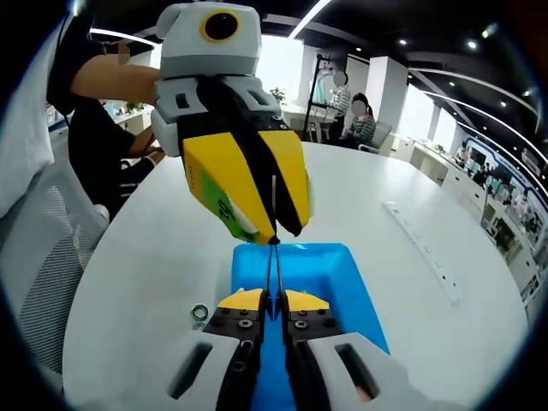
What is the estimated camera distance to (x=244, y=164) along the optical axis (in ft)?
0.211

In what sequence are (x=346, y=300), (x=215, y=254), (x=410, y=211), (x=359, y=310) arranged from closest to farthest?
(x=359, y=310) < (x=346, y=300) < (x=215, y=254) < (x=410, y=211)

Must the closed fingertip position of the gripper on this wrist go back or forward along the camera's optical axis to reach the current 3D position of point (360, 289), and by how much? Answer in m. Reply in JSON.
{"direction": "forward", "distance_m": 0.022}

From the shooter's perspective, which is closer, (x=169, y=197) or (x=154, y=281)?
(x=154, y=281)

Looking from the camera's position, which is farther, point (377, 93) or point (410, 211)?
point (377, 93)

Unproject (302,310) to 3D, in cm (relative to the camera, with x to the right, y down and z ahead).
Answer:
(1.4, 5.2, 8.2)

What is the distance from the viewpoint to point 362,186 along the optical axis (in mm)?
442

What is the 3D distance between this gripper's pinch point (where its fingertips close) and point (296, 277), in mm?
81

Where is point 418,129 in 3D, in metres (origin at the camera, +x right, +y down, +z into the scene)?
(3.877, -2.158, 3.396)

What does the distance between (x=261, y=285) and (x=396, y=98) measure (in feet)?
15.209

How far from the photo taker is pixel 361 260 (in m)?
0.238

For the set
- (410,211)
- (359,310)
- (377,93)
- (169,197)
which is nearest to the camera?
(359,310)

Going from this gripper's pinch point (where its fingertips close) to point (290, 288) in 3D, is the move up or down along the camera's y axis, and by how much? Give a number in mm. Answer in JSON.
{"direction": "down", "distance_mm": 28}

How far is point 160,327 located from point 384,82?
4.558 metres

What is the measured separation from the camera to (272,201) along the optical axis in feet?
0.219

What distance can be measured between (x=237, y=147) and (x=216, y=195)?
21 mm

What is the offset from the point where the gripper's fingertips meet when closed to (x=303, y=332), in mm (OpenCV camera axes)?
(8, -9, -62)

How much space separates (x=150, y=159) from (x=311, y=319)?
3.124 feet

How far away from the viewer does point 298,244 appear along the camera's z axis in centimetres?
18.2

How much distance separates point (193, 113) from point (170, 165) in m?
0.426

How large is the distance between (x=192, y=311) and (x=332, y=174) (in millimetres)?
452

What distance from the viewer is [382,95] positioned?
2.840 metres

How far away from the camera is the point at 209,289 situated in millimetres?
179

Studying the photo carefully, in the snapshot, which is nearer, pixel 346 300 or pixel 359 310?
pixel 359 310

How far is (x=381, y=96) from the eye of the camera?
2.862m

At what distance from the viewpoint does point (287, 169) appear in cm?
7.1

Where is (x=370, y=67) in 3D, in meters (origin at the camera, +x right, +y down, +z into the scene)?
(2.282, -3.408, 2.869)
